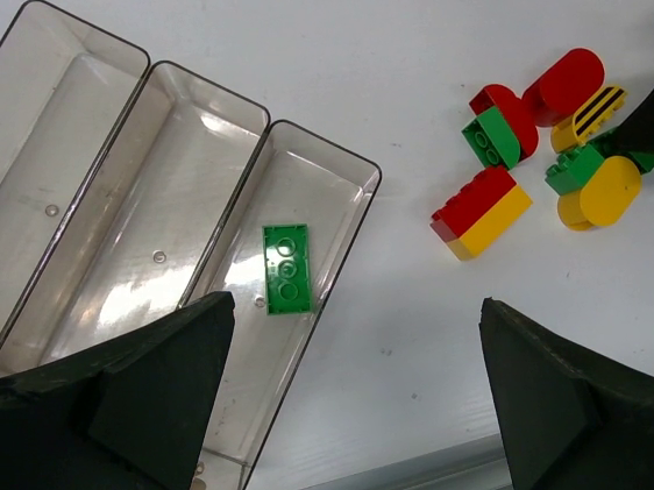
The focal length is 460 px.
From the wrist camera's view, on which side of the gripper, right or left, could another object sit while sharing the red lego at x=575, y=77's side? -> Right.
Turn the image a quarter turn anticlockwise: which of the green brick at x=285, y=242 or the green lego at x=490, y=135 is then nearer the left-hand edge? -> The green lego.
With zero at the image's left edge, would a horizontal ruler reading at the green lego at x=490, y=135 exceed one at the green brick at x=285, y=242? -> Yes.
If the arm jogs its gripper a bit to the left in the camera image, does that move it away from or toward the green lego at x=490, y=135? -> Away from.
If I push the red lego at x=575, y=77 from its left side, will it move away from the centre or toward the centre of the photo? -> Away from the centre.
